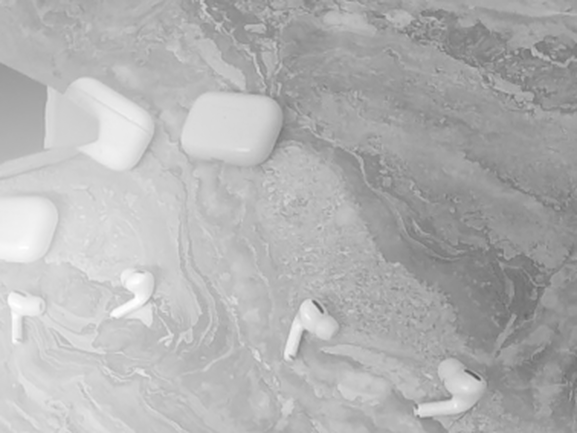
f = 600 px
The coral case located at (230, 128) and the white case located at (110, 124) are 3.2 in apart.
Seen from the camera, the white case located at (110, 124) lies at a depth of 14.5 in.
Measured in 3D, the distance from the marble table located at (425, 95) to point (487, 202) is 3.0 in.
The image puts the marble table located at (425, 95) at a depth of 13.7 in.
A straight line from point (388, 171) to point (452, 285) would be 2.9 in long.
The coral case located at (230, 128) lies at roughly 13.7 in from the camera.
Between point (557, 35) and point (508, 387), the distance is 7.6 in.
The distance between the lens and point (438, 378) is 10.9 in.
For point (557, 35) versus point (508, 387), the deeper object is point (557, 35).
